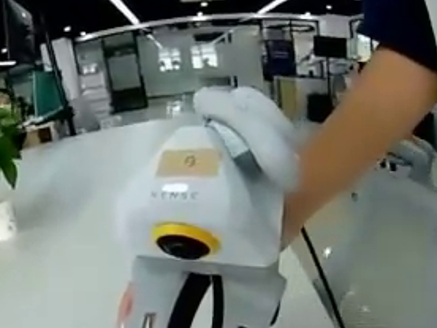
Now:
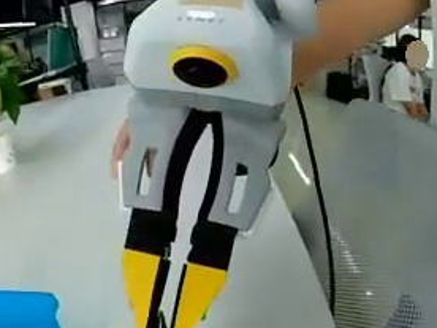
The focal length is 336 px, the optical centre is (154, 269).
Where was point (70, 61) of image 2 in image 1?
[56, 105]
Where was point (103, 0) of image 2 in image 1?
[82, 36]
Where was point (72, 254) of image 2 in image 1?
out of view
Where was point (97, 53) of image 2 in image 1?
[78, 90]
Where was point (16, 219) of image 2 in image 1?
[29, 299]
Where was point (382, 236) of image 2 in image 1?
[401, 308]
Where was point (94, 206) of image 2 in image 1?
[109, 284]
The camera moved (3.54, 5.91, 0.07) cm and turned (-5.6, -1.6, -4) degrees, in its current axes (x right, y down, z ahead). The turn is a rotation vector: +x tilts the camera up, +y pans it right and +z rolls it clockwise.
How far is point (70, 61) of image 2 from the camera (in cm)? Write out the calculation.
In image 1: (56, 105)
Lens distortion: too large to triangulate
Depth ≈ 151.0 cm
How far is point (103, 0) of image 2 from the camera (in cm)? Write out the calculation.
In image 1: (82, 36)
Lens distortion: too large to triangulate
Depth ≈ 461.7 cm
